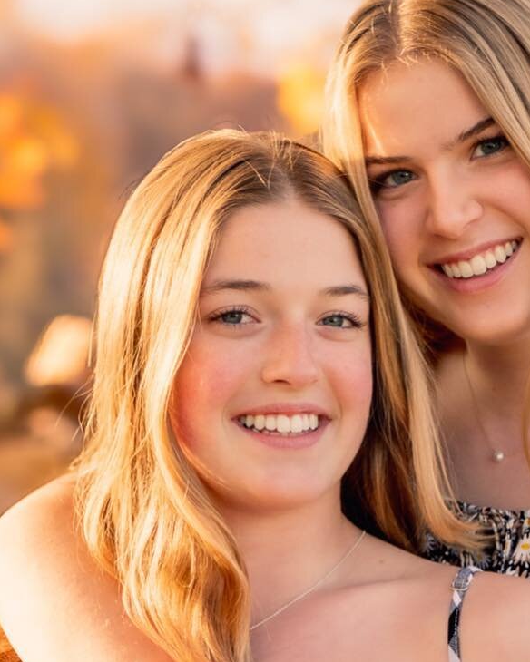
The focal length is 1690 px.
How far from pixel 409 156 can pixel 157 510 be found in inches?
22.7

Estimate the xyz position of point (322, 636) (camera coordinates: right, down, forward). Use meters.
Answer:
(0.07, 0.37, 2.00)

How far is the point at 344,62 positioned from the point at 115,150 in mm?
5937

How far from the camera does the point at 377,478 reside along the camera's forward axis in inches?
87.6

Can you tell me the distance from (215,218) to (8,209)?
5.98m

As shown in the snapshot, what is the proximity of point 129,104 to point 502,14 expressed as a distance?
19.4ft

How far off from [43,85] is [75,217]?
616 mm

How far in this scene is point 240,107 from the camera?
7.43 m

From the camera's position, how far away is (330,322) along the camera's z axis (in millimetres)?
2055

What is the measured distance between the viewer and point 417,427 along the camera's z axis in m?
2.19

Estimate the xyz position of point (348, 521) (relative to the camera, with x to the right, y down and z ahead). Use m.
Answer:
(0.11, 0.25, 2.21)

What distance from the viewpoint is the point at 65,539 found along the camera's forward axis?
2.13 m

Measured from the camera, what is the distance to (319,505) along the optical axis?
2.12 meters

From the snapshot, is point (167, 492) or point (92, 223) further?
point (92, 223)

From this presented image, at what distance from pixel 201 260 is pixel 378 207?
38 cm

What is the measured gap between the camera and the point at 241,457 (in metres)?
1.99

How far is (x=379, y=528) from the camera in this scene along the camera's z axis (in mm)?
2233

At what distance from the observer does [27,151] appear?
7.76 metres

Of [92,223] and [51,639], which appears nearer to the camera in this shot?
[51,639]

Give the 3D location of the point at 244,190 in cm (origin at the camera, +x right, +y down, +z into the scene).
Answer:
(-2, -17, 205)

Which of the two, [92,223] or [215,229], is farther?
[92,223]
